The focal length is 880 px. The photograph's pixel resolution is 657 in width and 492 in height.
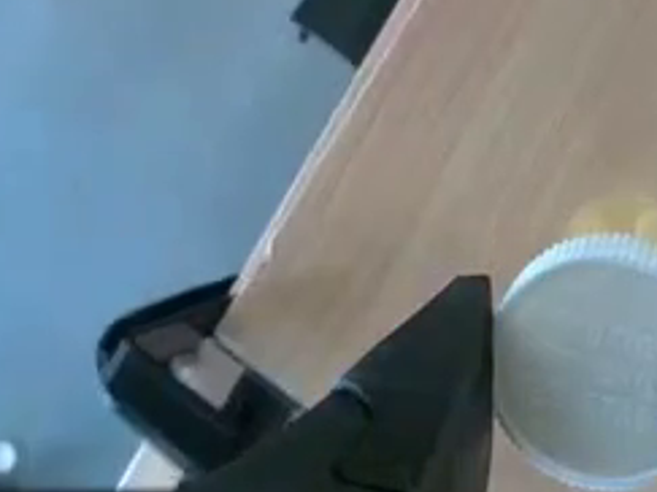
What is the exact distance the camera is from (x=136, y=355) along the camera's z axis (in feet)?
0.557

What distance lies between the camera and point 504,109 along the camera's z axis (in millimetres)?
165

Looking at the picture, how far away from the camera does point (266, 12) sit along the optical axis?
1268mm

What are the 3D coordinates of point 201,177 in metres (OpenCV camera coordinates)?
(-0.176, -0.103, 1.346)

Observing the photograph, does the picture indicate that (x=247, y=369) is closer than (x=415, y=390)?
No

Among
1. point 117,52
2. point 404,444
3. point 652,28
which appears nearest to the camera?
point 404,444

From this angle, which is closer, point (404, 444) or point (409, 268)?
point (404, 444)

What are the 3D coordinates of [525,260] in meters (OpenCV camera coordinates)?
(0.038, 0.003, 0.167)

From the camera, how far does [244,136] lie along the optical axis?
1.308 m

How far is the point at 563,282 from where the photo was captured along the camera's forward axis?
0.088 metres

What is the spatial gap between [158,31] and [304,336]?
4.031 feet

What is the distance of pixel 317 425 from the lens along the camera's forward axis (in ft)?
0.234

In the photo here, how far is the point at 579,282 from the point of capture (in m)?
0.087

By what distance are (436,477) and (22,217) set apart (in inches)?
59.23

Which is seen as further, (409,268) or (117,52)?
(117,52)

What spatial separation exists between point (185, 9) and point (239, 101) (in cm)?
16.0

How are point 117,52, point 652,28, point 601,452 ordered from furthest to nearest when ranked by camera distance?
point 117,52, point 652,28, point 601,452

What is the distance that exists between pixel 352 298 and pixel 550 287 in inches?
3.84

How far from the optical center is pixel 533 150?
0.163 m

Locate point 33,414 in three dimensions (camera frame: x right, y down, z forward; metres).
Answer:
(-0.443, 0.259, 1.531)

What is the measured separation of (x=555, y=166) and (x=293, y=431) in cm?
10.5

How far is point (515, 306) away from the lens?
9.0 centimetres
